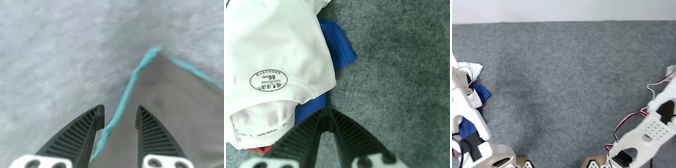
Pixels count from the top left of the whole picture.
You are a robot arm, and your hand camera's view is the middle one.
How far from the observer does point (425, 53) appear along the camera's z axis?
221 mm

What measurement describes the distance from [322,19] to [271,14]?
8.7 centimetres

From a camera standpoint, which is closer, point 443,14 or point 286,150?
point 286,150

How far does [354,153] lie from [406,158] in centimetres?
21.4

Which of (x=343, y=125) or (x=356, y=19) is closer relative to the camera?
(x=343, y=125)

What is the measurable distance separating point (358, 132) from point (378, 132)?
16.1 centimetres

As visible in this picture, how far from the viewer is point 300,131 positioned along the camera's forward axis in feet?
0.326

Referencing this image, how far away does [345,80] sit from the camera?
231 millimetres

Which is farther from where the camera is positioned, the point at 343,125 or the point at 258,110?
the point at 258,110

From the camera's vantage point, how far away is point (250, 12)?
133 millimetres

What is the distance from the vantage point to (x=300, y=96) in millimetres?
168

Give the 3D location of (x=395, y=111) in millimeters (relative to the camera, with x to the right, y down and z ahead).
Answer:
(86, 40, 239)

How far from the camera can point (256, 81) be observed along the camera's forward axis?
0.474 ft

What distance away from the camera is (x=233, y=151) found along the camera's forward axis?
0.854ft

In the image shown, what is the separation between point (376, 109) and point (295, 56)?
147mm

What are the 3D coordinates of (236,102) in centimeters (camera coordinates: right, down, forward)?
(-9.4, 1.7, 14.9)

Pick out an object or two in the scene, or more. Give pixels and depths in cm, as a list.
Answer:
- red scrap (260,149): 20.3 cm

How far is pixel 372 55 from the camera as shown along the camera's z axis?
221 mm
